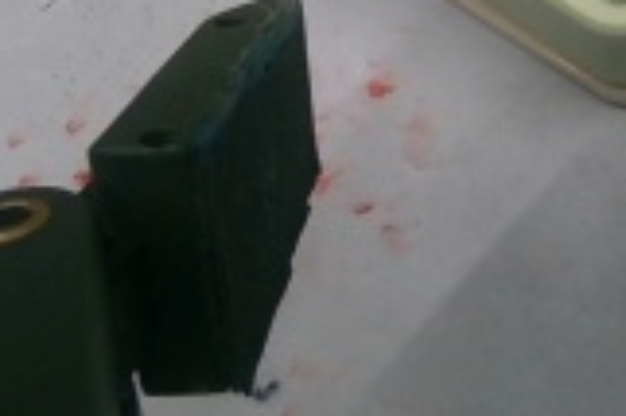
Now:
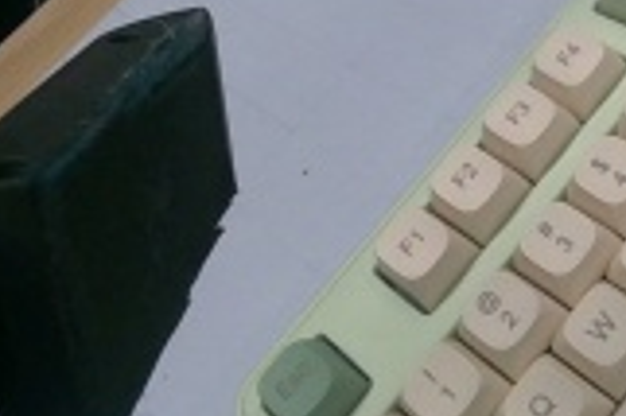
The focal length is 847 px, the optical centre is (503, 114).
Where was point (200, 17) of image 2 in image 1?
on the gripper
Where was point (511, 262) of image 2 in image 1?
out of view
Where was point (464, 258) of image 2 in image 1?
out of view
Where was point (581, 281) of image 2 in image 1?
out of view
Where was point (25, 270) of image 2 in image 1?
on the gripper
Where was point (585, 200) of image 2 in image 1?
out of view
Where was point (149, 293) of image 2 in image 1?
on the gripper
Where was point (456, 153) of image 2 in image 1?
out of view
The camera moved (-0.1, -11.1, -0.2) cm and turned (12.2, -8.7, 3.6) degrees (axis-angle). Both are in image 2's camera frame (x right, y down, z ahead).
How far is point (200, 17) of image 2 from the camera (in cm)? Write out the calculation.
In image 1: it moves with the camera, so can't triangulate
Estimated depth ≈ 9.9 cm
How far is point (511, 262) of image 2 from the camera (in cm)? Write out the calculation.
In image 1: out of view, so can't triangulate
Estimated depth ≈ 18.5 cm
